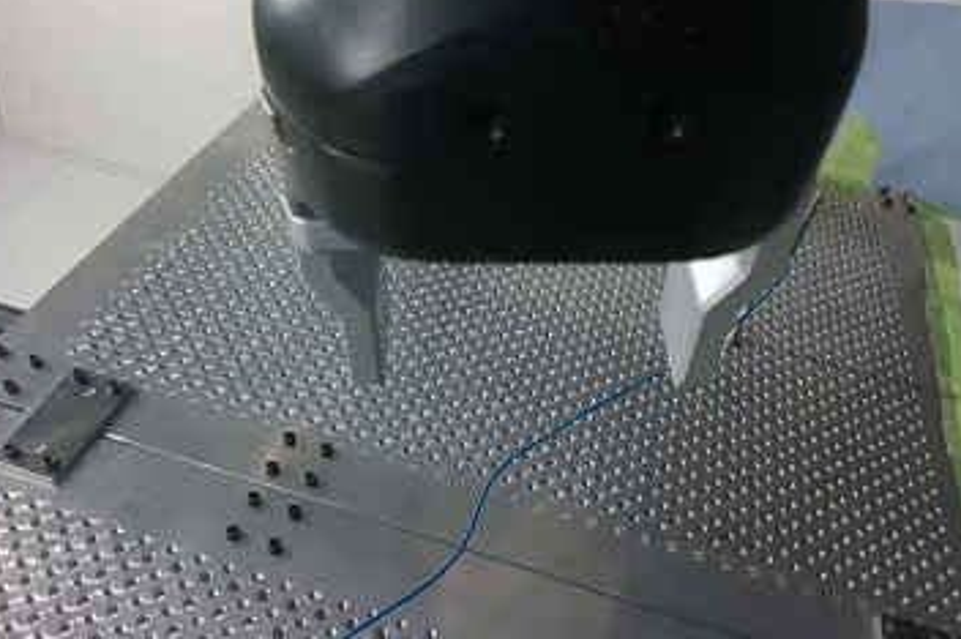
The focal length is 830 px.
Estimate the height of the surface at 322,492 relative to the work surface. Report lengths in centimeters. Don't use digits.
zero centimetres
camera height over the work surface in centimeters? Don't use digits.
fifty centimetres
